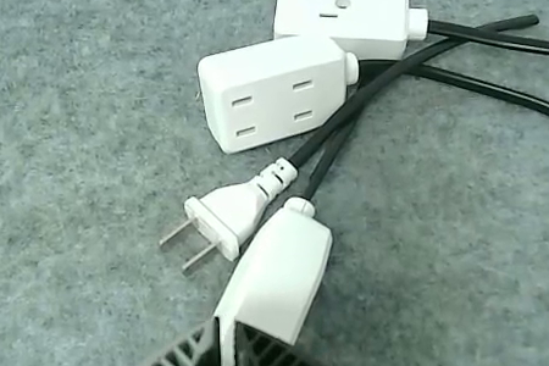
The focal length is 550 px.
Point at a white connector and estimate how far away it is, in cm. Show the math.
Location: (365, 15)
Edges: (276, 6), (426, 28)
Span in the image = √((426 - 276)² + (28 - 6)²) = 152 px
Physical span ≈ 5.3 cm
Distance = focal length · physical span / span in the image = 550 · 5.3 / 152 = 19.2 cm
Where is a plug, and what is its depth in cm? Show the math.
Location: (273, 90)
Edges: (269, 42), (293, 134)
Span in the image = √((293 - 269)² + (134 - 42)²) = 95 px
Physical span ≈ 3.1 cm
Distance = focal length · physical span / span in the image = 550 · 3.1 / 95 = 17.9 cm
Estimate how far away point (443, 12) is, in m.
0.21
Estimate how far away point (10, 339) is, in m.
0.17
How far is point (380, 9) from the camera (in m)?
0.19
